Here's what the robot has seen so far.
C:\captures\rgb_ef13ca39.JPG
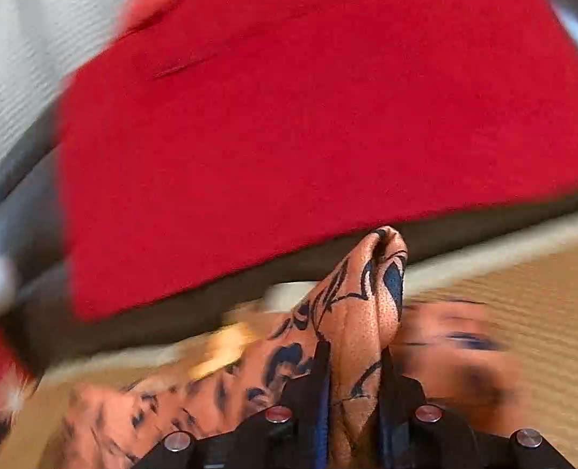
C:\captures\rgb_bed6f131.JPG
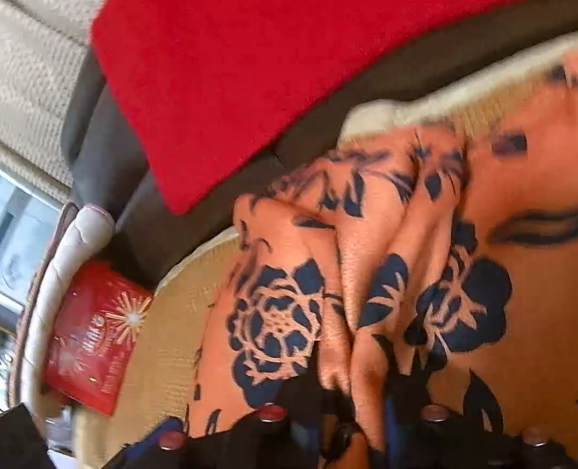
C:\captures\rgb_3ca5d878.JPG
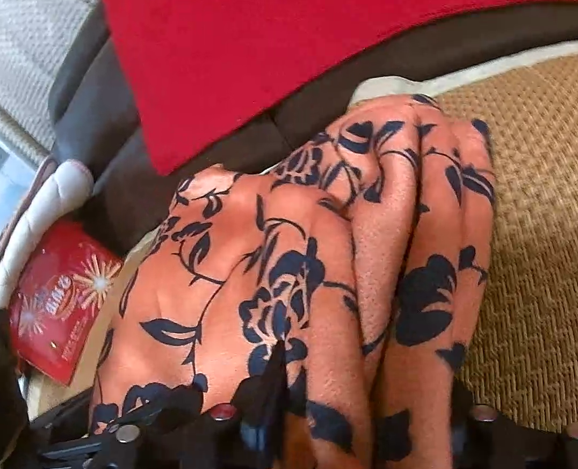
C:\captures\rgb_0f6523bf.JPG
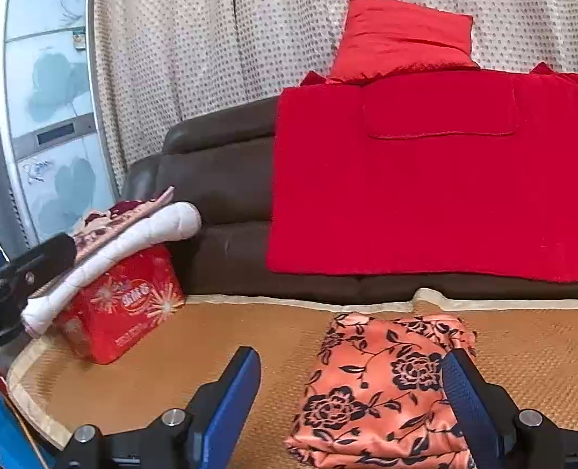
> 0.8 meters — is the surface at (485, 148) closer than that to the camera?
Yes.
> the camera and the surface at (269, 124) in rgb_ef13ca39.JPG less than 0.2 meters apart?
No.
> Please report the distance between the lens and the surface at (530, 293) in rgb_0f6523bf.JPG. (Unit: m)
0.543 meters, roughly.
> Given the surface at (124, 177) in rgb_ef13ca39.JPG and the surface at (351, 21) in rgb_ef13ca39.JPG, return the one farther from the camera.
The surface at (124, 177) in rgb_ef13ca39.JPG, by depth.
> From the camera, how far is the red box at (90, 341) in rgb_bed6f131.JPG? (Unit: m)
Roughly 0.558 meters.
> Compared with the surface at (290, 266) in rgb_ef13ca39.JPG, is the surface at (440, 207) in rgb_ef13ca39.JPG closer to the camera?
Yes.
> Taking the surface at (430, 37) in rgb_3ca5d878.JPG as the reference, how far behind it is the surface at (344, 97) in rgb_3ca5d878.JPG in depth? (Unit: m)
The surface at (344, 97) in rgb_3ca5d878.JPG is 0.071 meters farther back.
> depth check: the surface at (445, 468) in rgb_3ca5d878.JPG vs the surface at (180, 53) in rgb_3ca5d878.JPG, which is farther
My answer is the surface at (180, 53) in rgb_3ca5d878.JPG.
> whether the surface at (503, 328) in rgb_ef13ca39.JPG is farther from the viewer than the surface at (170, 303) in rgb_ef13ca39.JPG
No.
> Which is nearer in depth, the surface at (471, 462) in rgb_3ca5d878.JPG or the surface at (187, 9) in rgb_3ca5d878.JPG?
The surface at (471, 462) in rgb_3ca5d878.JPG is the nearer one.
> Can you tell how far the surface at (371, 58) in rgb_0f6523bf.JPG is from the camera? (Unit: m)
0.753 meters, roughly.
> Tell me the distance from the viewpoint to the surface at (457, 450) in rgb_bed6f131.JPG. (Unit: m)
Around 0.055 meters.
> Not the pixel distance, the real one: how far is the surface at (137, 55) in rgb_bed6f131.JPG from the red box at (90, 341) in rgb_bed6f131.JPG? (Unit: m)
It comes to 0.533 meters.
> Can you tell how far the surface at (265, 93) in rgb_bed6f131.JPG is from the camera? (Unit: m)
The surface at (265, 93) in rgb_bed6f131.JPG sits about 0.340 meters away.
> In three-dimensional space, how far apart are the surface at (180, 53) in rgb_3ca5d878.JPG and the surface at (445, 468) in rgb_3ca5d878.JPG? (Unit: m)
0.469 meters or so.
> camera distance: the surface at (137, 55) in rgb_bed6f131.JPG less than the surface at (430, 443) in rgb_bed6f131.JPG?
No.
